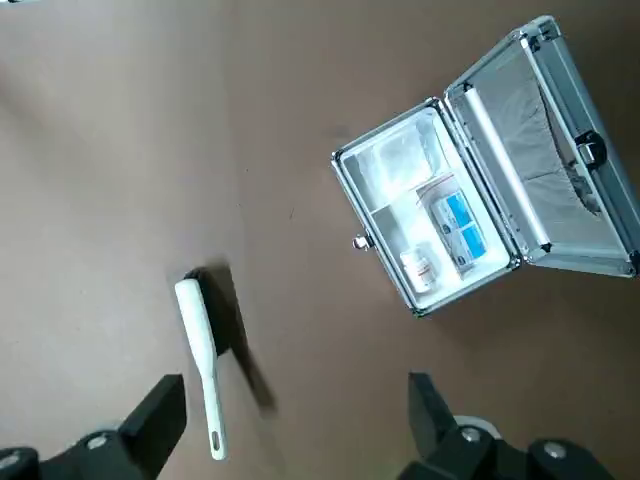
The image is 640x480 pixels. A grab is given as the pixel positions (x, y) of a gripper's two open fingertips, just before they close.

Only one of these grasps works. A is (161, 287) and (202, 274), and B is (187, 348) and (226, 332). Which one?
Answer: B

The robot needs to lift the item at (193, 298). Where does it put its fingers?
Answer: [[194, 383], [231, 353]]

